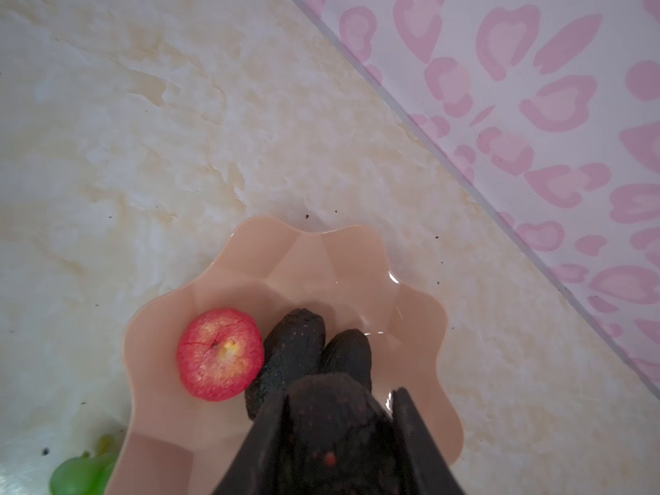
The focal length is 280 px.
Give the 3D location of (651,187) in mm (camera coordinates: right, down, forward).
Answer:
(352, -62, 296)

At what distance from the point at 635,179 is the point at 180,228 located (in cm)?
47.6

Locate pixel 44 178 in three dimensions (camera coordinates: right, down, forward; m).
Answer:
(-0.228, -0.052, 0.225)

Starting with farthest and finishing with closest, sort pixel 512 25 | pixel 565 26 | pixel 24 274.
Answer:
1. pixel 512 25
2. pixel 565 26
3. pixel 24 274

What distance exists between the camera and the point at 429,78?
360 mm

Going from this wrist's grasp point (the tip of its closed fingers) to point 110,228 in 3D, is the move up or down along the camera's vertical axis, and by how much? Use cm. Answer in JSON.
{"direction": "up", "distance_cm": 6.5}

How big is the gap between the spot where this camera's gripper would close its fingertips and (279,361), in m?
0.120

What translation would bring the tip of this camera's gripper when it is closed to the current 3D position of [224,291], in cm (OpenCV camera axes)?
(-8.2, -1.9, 12.2)

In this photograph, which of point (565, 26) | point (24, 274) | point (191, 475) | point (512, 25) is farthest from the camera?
point (512, 25)

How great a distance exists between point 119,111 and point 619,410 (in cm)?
71.4

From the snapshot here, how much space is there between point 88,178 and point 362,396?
0.277 metres

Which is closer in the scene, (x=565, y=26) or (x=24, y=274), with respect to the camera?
(x=24, y=274)

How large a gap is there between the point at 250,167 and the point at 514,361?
38.7 centimetres

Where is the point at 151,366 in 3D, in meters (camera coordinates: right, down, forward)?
(-0.114, 0.071, 0.179)

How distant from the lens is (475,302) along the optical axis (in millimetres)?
349

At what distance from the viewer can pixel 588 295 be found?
42.9 centimetres

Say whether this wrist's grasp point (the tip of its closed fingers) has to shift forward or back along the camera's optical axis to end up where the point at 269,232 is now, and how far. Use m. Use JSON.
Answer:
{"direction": "forward", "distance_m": 0.122}

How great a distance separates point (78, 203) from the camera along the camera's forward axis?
0.753 feet

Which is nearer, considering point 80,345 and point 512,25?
point 80,345

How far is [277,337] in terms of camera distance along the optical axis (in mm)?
212

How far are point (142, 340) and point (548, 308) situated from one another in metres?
0.482

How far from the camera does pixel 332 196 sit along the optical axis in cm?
31.3

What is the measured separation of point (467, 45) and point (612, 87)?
145mm

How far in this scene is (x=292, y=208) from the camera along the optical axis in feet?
0.962

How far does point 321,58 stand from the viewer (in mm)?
355

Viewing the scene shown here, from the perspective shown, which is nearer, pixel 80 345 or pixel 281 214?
pixel 80 345

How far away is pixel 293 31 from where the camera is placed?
13.78 inches
